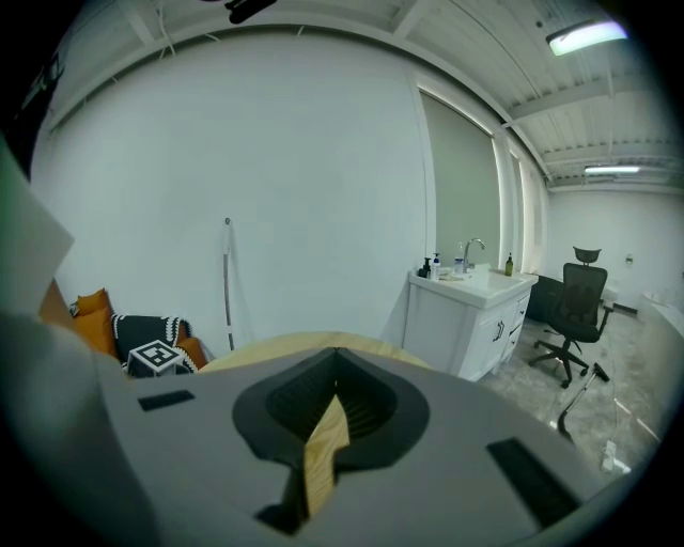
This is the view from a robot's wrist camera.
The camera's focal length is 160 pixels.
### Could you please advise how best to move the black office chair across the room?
Hold it by the backrest and roll it slowly on its casters, keeping clear of anything lying on the floor.

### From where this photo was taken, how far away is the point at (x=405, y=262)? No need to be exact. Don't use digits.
thirty-seven inches

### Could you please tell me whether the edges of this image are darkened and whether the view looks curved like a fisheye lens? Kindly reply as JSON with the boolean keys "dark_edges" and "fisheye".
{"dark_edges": true, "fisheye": true}

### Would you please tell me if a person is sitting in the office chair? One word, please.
No

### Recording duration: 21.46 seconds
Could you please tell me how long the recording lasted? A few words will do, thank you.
21.46 seconds

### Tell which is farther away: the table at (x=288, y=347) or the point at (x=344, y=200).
the point at (x=344, y=200)

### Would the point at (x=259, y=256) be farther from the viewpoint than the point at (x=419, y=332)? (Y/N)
N

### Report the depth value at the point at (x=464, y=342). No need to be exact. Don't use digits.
twenty-three inches

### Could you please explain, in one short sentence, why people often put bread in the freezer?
Freezing bread slows staling and mould growth, so it keeps for longer.

